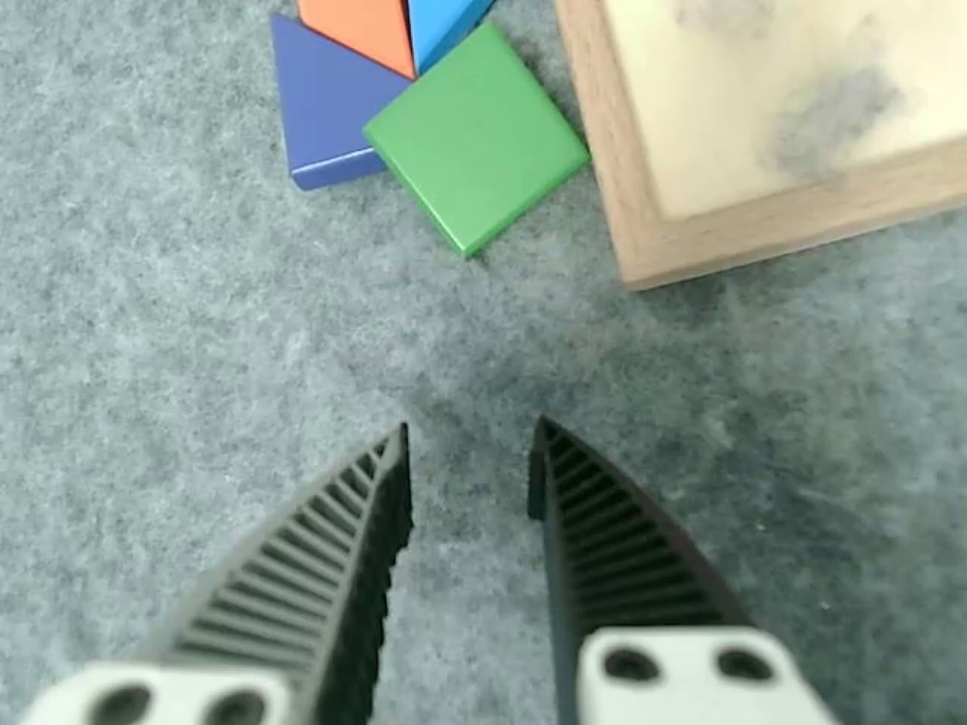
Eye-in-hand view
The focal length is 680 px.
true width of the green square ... 3.5 cm
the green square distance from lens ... 14.3 cm
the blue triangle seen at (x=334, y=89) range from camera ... 16.0 cm
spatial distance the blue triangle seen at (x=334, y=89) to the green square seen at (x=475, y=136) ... 4.1 cm
